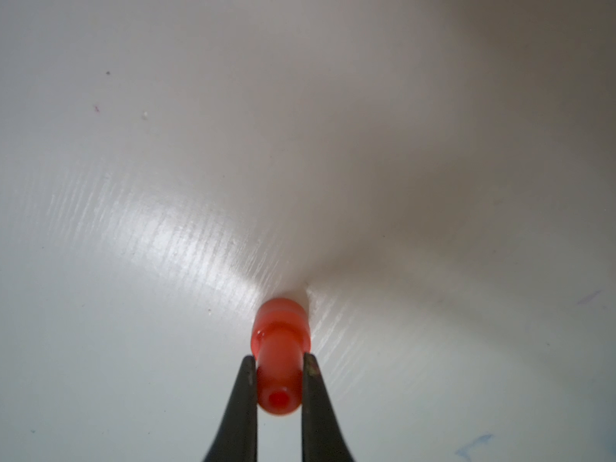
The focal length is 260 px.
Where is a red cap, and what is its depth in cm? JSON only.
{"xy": [282, 337], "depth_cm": 9.7}
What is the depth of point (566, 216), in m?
0.109
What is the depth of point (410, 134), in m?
0.098
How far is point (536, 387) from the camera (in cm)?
13.6
